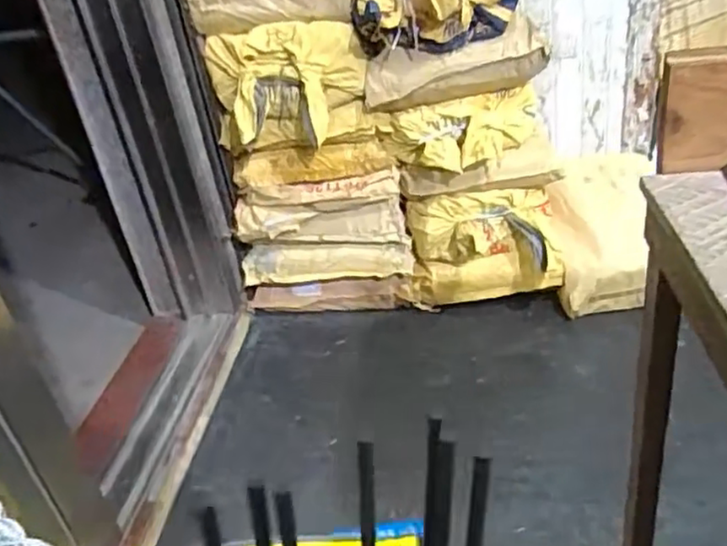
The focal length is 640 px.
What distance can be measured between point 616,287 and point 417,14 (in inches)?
33.73

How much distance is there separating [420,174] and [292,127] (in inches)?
13.74

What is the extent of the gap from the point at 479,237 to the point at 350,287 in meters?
0.395

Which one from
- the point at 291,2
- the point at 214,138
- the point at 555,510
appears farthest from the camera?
the point at 214,138

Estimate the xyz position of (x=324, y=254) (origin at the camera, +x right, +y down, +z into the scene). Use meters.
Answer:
(-0.104, -0.051, 1.755)

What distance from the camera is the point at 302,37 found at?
1500 millimetres

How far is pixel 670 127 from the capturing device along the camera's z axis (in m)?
0.499

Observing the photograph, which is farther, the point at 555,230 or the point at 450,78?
the point at 555,230

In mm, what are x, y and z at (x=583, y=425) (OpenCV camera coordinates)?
(493, 341, 1410)

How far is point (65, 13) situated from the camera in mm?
1605

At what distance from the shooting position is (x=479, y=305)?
5.951ft

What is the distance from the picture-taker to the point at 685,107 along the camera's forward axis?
0.485 m

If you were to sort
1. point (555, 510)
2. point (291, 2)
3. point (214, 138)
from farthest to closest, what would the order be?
point (214, 138) > point (291, 2) > point (555, 510)

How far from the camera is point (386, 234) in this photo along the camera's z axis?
1740mm

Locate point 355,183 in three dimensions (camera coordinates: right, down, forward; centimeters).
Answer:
(-1.9, -23.5, 167.2)

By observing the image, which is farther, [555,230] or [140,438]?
[555,230]

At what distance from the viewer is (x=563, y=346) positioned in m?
1.598

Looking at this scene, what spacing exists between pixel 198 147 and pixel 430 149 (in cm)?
62.0

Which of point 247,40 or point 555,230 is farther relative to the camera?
point 555,230

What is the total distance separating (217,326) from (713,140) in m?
1.581

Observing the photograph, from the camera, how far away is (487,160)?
5.222ft

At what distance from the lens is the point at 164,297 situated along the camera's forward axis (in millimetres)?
2007

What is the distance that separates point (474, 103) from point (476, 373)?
0.691 meters
